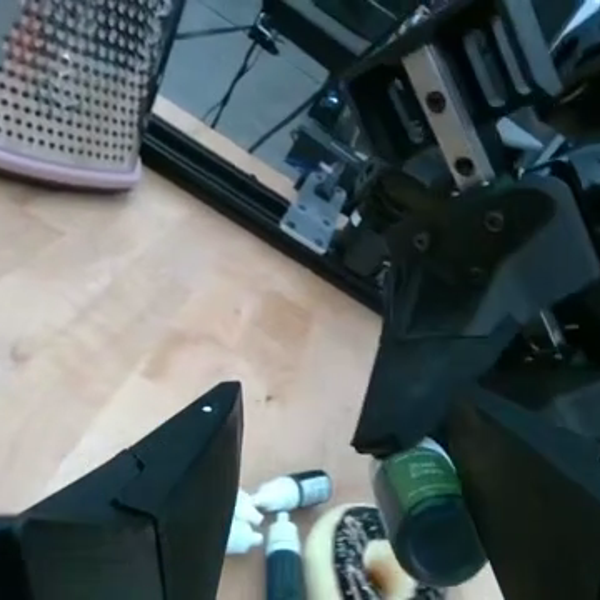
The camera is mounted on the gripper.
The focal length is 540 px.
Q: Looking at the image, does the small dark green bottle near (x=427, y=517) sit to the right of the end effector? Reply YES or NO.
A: YES
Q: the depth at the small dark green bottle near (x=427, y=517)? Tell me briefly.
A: 10 centimetres or so.
